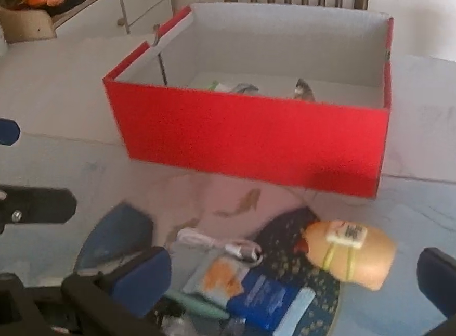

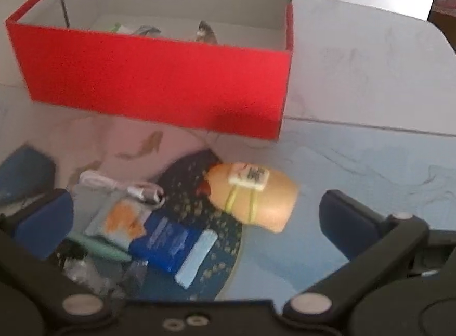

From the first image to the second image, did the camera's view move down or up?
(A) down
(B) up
(A) down
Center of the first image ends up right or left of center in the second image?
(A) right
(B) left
(B) left
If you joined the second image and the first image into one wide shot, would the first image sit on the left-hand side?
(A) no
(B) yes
(B) yes
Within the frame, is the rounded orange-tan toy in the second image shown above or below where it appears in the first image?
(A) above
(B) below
(A) above
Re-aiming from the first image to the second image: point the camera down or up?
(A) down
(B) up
(A) down
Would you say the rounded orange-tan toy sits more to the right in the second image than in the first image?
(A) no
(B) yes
(A) no
